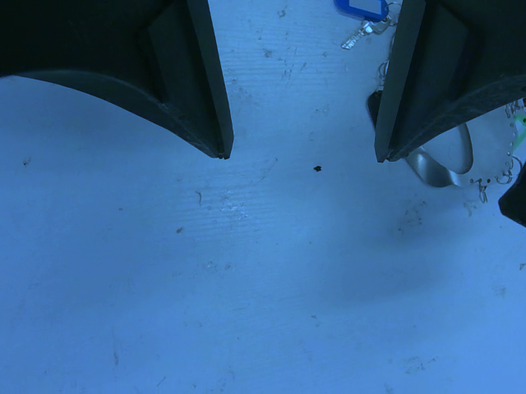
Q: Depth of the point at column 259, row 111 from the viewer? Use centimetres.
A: 27.9 cm
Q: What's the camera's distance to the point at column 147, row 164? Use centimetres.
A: 26.3 cm
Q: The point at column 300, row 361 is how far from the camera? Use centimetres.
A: 29.9 cm
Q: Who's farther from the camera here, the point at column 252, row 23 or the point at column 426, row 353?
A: the point at column 426, row 353
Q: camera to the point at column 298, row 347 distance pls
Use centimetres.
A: 29.8 cm
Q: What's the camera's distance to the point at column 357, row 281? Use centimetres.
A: 30.7 cm
